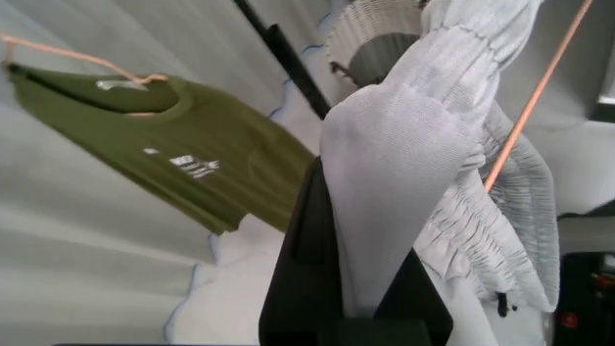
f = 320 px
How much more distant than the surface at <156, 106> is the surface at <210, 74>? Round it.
82cm
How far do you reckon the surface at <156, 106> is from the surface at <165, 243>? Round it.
94cm
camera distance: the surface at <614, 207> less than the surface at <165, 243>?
yep
